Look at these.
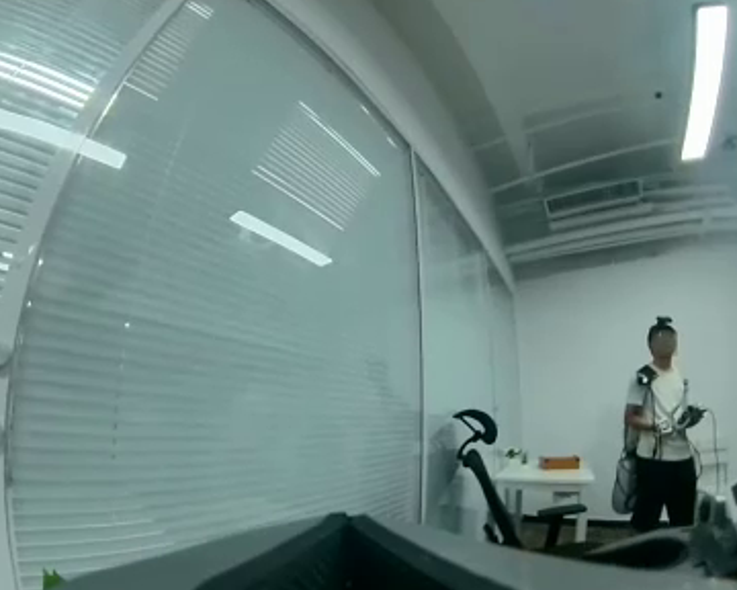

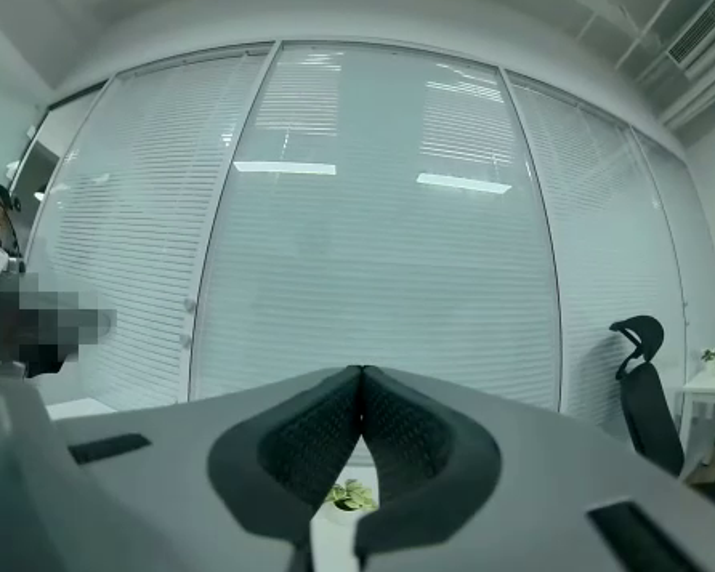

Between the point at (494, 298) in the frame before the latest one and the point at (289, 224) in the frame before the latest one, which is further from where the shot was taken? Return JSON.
{"value": "point at (494, 298) in the frame before the latest one"}
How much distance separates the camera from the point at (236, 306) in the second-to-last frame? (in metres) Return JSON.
{"value_m": 0.56}
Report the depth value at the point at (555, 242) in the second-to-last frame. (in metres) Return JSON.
{"value_m": 2.66}
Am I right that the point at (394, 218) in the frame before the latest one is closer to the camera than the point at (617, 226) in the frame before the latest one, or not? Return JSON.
{"value": true}
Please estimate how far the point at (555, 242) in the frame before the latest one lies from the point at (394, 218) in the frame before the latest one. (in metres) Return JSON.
{"value_m": 2.21}
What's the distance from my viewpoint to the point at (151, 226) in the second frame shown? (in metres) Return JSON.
{"value_m": 0.64}
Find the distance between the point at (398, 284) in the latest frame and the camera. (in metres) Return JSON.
{"value_m": 0.64}
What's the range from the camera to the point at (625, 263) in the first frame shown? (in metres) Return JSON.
{"value_m": 2.69}
